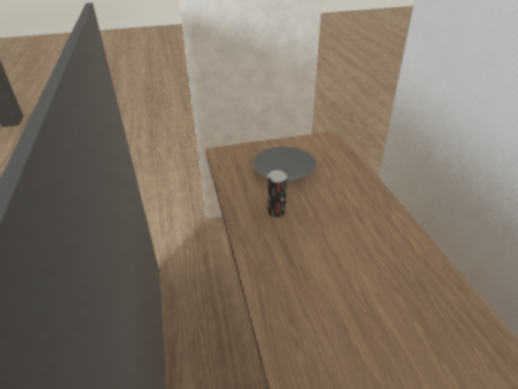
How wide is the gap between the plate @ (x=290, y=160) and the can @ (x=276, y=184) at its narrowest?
~0.106 metres.
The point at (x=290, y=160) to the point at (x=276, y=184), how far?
~0.330 metres.
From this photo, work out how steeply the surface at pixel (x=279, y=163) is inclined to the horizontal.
~0°.
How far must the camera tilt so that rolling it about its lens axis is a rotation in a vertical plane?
~37°.
